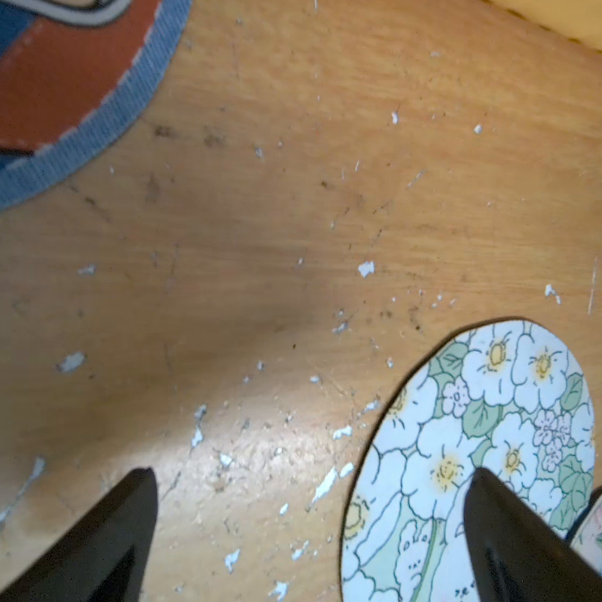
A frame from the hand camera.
Looking at this photo, what's the depth of the white floral coaster seen at (x=473, y=447)? From the lens, the white floral coaster seen at (x=473, y=447) is about 18.0 cm away.
From the jaws, how far left or right is the white floral coaster seen at (x=473, y=447)? Relative to the jaws, the side-to-side position of the white floral coaster seen at (x=473, y=447) is 8.8 cm right.
